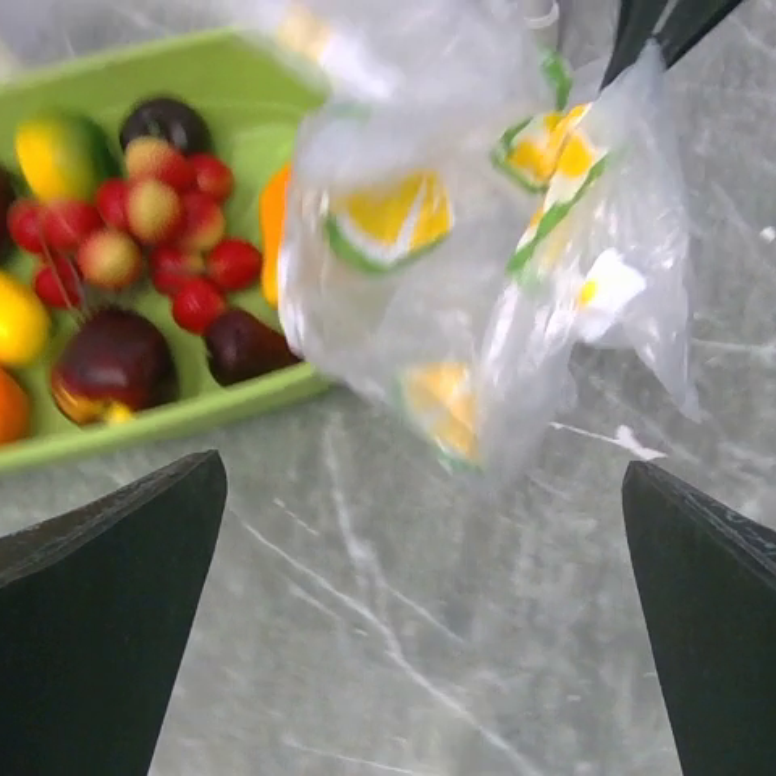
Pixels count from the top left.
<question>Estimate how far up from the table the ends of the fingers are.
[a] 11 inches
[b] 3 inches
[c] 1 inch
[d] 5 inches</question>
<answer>[a]</answer>
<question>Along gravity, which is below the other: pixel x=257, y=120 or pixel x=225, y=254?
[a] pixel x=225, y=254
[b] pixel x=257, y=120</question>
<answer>[b]</answer>
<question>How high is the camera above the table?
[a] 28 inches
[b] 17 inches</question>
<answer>[b]</answer>
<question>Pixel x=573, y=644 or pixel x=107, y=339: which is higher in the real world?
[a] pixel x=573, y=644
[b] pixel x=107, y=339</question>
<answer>[b]</answer>
